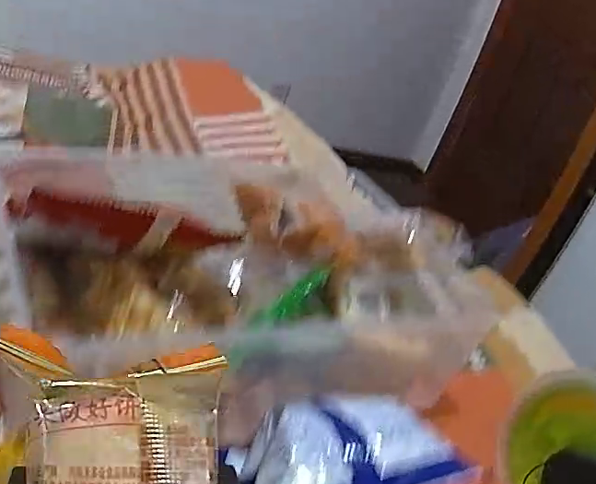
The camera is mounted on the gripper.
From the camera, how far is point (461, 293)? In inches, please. about 12.9 in
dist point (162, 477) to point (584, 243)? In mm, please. about 1473 mm
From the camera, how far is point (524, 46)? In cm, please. about 209.9 cm
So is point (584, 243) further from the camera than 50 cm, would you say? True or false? true
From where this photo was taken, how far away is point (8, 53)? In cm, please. about 75.7 cm
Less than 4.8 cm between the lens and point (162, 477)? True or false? false
